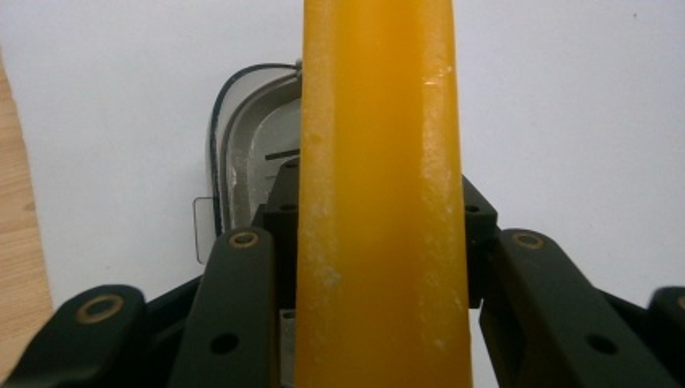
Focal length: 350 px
camera to the white container at (x=249, y=152) longer than camera to point (x=533, y=156)? Write 1 for yes and 0 for no.
0
Can you measure the white container at (x=249, y=152) to point (x=393, y=341)? No need to be exact.
~103 millimetres
Distance between point (x=533, y=156) and point (x=593, y=15) please
No need to be exact.
~109 millimetres
Tell me how far into the scene point (x=488, y=128) sits, measured from the camera. No need to be exact.
~195 millimetres
